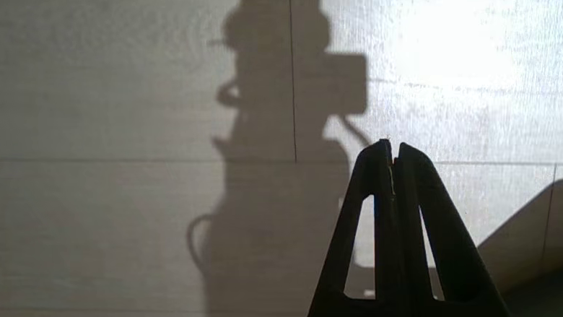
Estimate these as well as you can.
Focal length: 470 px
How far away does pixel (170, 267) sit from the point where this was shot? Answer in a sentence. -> That's 0.596 m.
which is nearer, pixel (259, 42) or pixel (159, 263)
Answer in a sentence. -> Pixel (259, 42) is the nearer one.
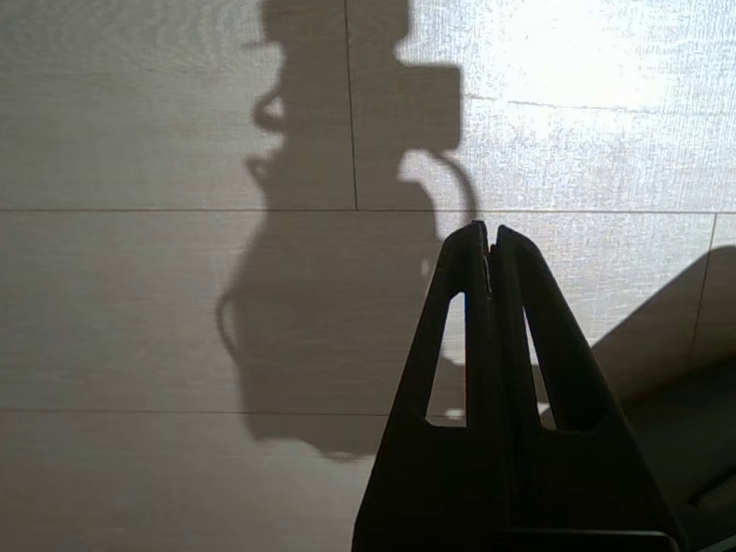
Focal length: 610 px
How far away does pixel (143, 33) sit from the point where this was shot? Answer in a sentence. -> That's 0.465 m.
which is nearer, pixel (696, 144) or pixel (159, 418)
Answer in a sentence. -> Pixel (696, 144) is the nearer one.
